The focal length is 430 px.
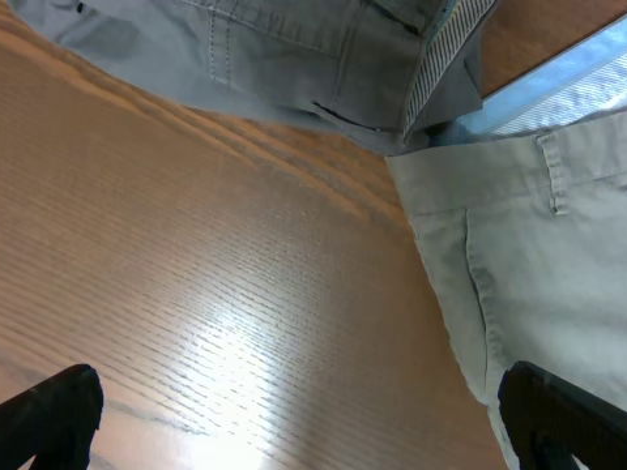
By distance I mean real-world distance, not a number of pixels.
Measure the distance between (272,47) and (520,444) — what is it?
19.3 cm

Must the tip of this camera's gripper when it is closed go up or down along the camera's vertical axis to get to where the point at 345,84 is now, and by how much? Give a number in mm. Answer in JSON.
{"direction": "up", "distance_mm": 110}

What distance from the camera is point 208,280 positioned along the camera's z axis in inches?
11.04

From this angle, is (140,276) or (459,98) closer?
(459,98)

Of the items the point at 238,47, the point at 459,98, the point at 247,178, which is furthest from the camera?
the point at 247,178

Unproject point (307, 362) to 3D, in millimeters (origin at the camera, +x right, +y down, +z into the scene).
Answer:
(-4, 87, 289)

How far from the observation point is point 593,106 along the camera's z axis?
0.889ft

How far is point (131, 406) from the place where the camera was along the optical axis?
0.29 metres

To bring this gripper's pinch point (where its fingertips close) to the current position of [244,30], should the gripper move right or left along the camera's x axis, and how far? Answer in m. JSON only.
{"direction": "left", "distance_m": 0.030}

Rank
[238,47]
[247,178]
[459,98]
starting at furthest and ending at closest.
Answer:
1. [247,178]
2. [459,98]
3. [238,47]

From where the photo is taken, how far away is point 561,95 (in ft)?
0.88

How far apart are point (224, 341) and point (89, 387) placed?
0.653ft

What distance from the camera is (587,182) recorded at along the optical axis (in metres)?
0.28

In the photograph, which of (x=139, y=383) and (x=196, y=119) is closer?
(x=196, y=119)

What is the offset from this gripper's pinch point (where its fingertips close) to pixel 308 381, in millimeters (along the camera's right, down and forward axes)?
(0, 67, 195)

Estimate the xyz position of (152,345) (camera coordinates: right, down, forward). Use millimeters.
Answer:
(-110, 75, 285)

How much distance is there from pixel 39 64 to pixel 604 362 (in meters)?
0.42

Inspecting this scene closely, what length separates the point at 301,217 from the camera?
27.6 centimetres

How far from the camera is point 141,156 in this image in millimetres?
269

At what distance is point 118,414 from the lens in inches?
11.46

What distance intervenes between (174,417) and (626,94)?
366 mm

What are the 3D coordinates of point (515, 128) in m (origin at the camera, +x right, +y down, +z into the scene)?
(0.128, -0.068, 0.272)

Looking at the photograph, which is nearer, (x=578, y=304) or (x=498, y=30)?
(x=498, y=30)

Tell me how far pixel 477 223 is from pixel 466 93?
0.08 m

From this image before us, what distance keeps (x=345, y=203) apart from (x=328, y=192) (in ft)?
0.04

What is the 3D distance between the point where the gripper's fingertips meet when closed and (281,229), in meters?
0.19

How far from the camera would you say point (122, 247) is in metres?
0.28
